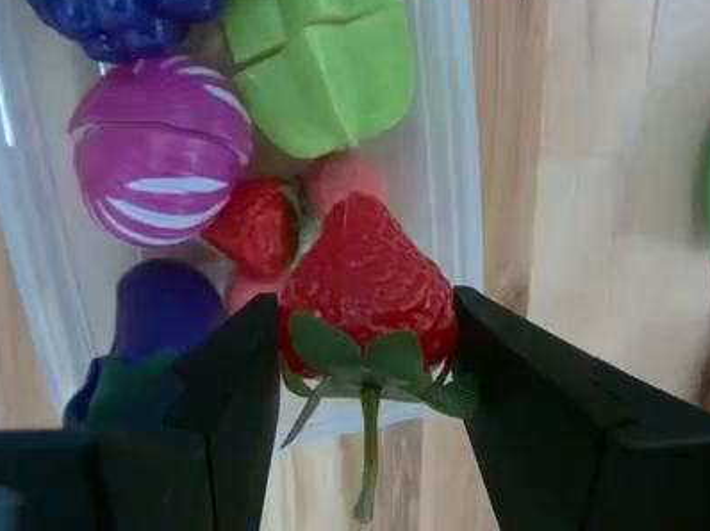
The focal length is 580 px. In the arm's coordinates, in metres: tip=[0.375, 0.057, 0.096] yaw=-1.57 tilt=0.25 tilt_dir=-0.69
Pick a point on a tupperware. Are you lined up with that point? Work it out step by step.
Tupperware: at (420, 148)
Where the gripper would land: (362, 316)
Offset right in the image ≈ 0.037 m
Offset up in the image ≈ 0.028 m
Image right, in the arm's axes = (cos(yaw), sin(yaw)) = (cos(-1.57), sin(-1.57)) = (0.001, -1.000)
Image up, in the arm's axes = (-sin(yaw), cos(yaw)) = (1.000, 0.001)
Move = offset right × image right + offset up × image up = 0.037 × (0.001, -1.000) + 0.028 × (1.000, 0.001) = (0.028, -0.037) m
Target = tip + move = (0.375, 0.057) + (0.028, -0.037) = (0.403, 0.020) m
Distance to move = √(0.028² + (-0.037)²) = 0.046 m
Lined up (within 0.02 m)? 0.046 ≥ 0.02, so no
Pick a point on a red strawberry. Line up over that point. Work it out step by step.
Red strawberry: at (254, 234)
Where the gripper would land: (362, 316)
Offset right in the image ≈ -0.016 m
Offset up in the image ≈ 0.003 m
Image right, in the arm's axes = (cos(yaw), sin(yaw)) = (cos(-1.57), sin(-1.57)) = (0.001, -1.000)
Image up, in the arm's axes = (-sin(yaw), cos(yaw)) = (1.000, 0.001)
Move = offset right × image right + offset up × image up = -0.016 × (0.001, -1.000) + 0.003 × (1.000, 0.001) = (0.003, 0.016) m
Target = tip + move = (0.375, 0.057) + (0.003, 0.016) = (0.378, 0.073) m
Distance to move = √(0.003² + 0.016²) = 0.016 m
Lined up to begin with (within 0.02 m)? 0.016 < 0.02, so yes
